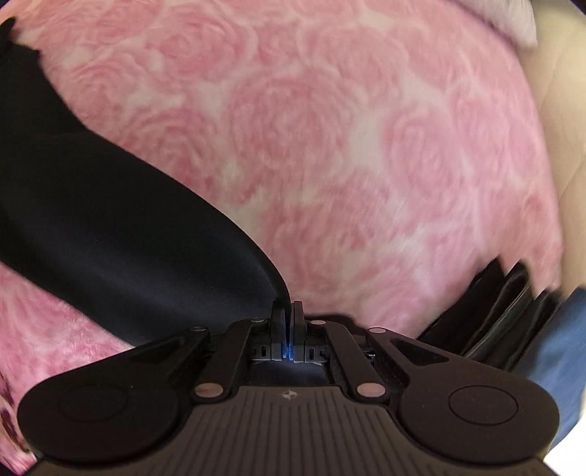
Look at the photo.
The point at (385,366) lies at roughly 7.2 cm from the camera.
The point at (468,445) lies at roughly 3.3 cm from the camera.
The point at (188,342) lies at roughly 7.9 cm from the camera.
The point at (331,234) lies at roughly 23.2 cm from the camera.
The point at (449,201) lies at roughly 26.3 cm from the camera.
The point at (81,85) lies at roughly 19.2 cm from the camera.
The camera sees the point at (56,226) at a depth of 14.8 cm.
